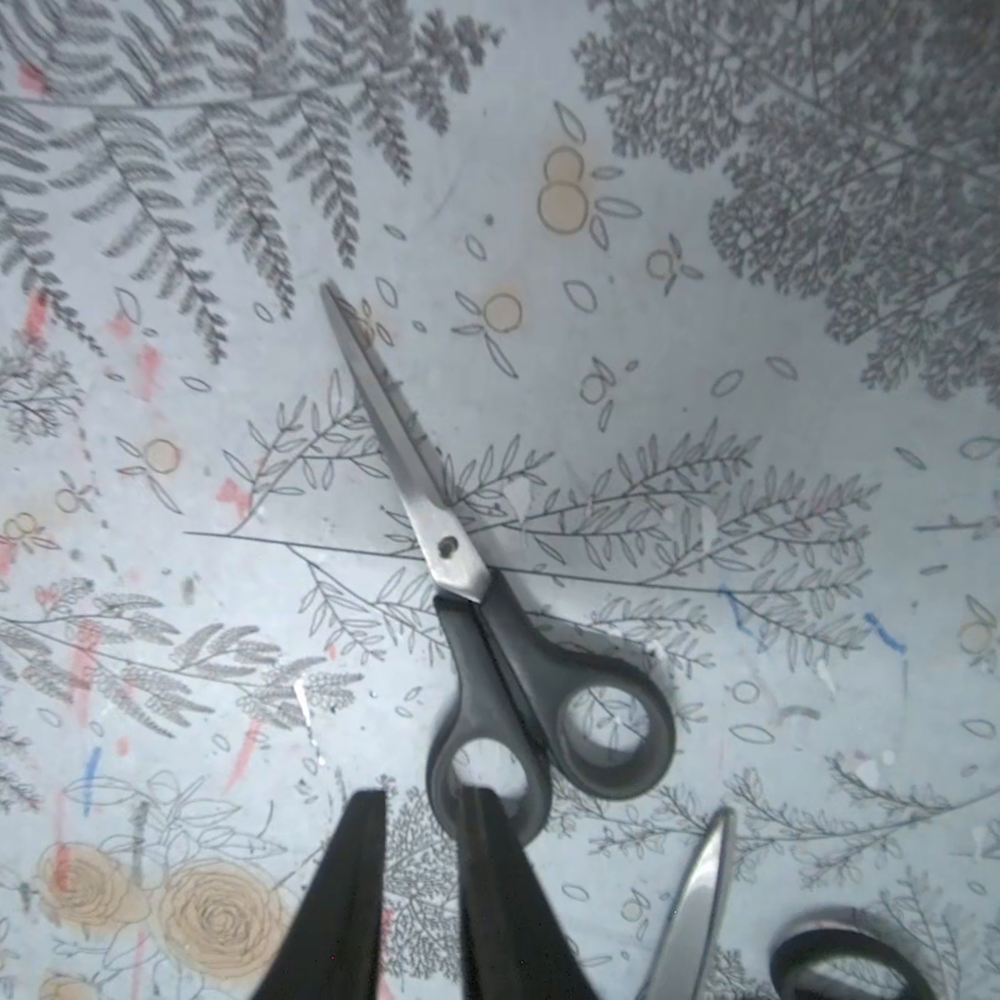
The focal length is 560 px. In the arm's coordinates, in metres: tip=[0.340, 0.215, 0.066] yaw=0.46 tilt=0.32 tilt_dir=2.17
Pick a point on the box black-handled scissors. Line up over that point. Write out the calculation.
Box black-handled scissors: pixel (520, 675)
Spot straight below the gripper: (432, 679)
Offset right in the image ≈ 0.021 m
Offset up in the image ≈ 0.005 m
Image right, in the arm's axes = (cos(yaw), sin(yaw)) = (cos(0.46), sin(0.46)) = (0.896, 0.444)
Image up, in the arm's axes = (-sin(yaw), cos(yaw)) = (-0.444, 0.896)
Move = offset right × image right + offset up × image up = 0.021 × (0.896, 0.444) + 0.005 × (-0.444, 0.896) = (0.017, 0.014) m
Target = tip + move = (0.340, 0.215) + (0.017, 0.014) = (0.357, 0.229) m
Length of the move = √(0.017² + 0.014²) = 0.022 m
Lined up already (within 0.02 m)? 0.022 ≥ 0.02, so no
